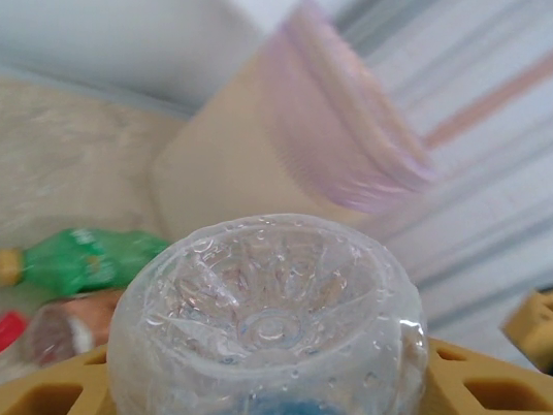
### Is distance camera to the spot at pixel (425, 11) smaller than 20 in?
No.

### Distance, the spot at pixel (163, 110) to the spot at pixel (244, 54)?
Roughly 7.9 in.

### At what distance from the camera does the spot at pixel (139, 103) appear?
Roughly 26.7 in.

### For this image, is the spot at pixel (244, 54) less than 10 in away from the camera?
No.

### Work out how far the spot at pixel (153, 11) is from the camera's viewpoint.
Roughly 23.9 in.

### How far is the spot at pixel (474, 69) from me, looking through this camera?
Roughly 28.3 in.

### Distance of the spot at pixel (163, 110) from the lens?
Roughly 28.9 in.

